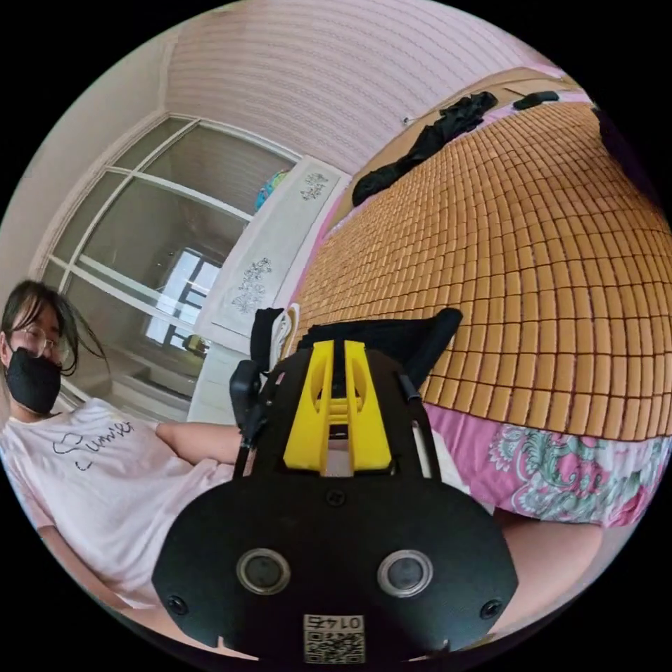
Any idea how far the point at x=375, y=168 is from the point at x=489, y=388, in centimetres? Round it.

159 centimetres

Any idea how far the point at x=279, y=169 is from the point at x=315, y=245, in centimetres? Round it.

118 centimetres

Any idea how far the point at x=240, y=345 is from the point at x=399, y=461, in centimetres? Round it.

149 centimetres

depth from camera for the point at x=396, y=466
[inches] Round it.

2 inches

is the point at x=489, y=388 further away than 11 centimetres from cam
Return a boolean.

True

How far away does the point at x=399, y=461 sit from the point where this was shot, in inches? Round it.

2 inches

